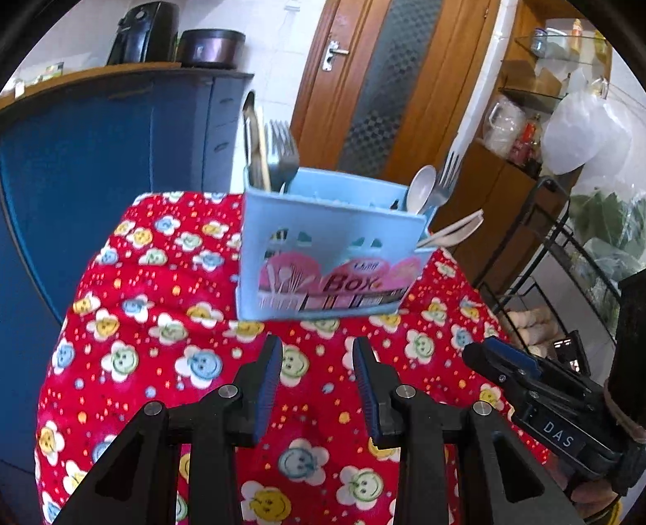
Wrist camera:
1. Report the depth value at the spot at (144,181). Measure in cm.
Roughly 58.8 centimetres.
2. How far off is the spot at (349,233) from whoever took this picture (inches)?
It's 7.5 inches away.
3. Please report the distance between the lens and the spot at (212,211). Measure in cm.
Somewhere near 36.9 centimetres.
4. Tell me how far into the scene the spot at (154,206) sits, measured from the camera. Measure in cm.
Depth: 34.4 centimetres.
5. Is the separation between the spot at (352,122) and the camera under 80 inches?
yep
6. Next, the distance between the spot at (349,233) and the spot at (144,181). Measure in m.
Roughly 0.700 metres.
